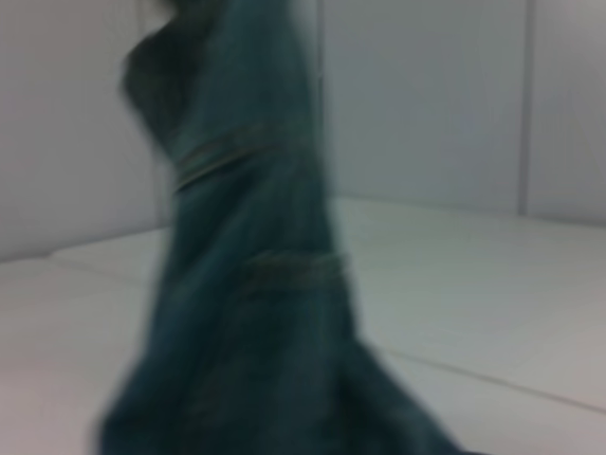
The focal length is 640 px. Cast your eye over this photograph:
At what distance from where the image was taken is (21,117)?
752mm

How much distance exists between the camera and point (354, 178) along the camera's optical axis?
3.522ft

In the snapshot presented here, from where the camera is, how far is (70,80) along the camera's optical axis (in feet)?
2.576

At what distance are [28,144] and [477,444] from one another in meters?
0.625

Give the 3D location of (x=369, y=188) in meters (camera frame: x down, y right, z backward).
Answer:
(-0.064, 0.111, -1.062)

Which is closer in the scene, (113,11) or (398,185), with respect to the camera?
(113,11)

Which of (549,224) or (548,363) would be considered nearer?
(548,363)

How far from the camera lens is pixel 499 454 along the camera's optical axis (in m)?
0.340

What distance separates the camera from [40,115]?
767 millimetres

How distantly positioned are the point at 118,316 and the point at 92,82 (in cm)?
36.0

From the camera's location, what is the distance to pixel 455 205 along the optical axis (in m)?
0.980

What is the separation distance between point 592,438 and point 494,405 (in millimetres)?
59

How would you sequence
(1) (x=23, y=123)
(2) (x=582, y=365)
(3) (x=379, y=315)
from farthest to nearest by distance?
(1) (x=23, y=123) > (3) (x=379, y=315) > (2) (x=582, y=365)

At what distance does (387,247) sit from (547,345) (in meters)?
0.367

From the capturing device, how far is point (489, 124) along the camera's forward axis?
91.8cm

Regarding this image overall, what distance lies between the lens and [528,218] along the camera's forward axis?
942 mm

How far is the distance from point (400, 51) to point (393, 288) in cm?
45.5

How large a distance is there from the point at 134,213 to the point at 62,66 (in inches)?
8.29

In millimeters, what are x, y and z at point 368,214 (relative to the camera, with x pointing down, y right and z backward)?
(-22, 109, -1065)

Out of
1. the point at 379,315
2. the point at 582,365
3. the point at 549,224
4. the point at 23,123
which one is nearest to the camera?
the point at 582,365

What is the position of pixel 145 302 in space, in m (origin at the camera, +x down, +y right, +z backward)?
(0.072, -0.151, -0.617)

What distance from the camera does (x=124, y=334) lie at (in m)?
0.532

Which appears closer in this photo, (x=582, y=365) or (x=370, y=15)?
(x=582, y=365)
